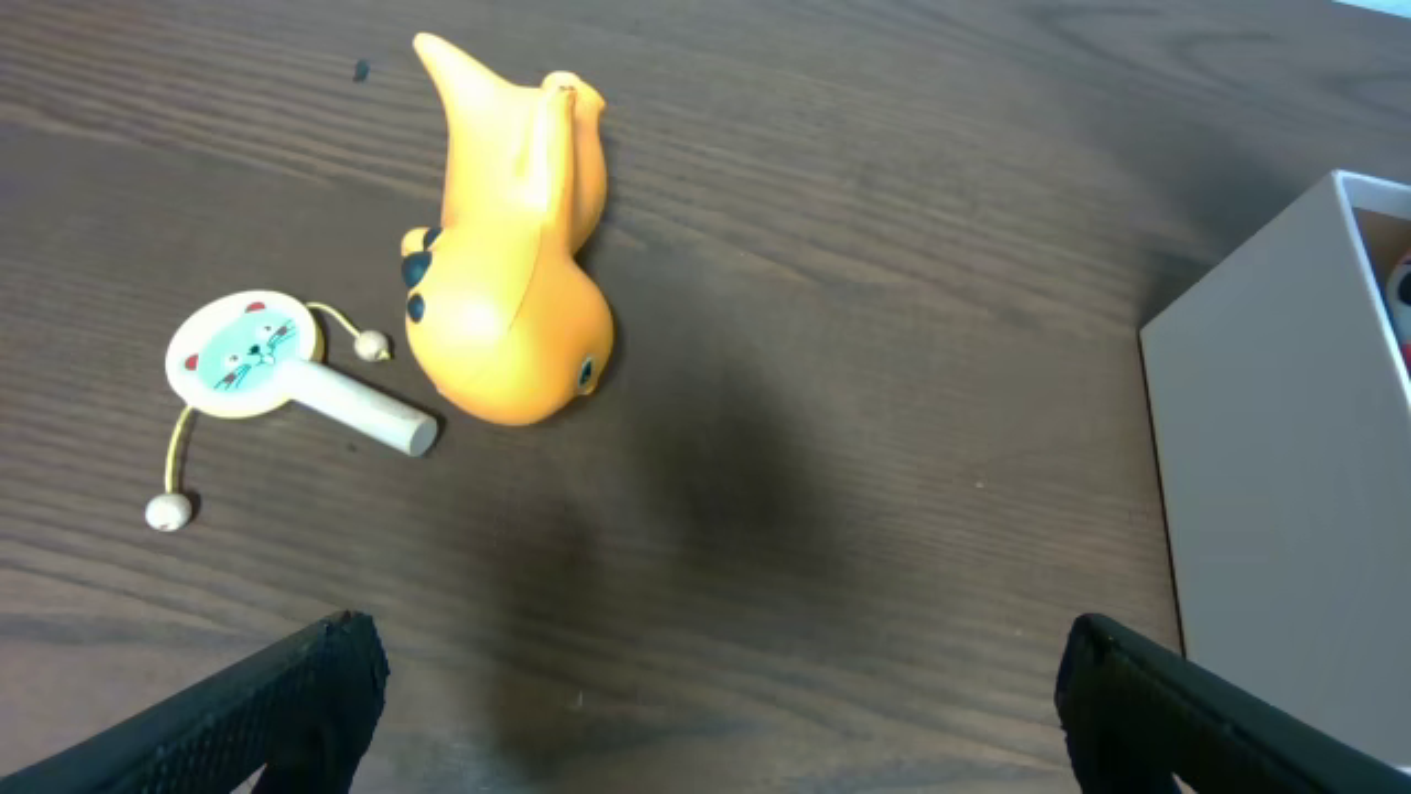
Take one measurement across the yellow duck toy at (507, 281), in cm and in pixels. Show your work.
Real size ≈ 12.1 cm
Edges: (507, 82), (507, 424)
Size in the image = 424 − 82 = 342 px
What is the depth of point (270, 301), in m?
0.267
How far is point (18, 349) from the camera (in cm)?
25.1
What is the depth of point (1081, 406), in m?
0.306
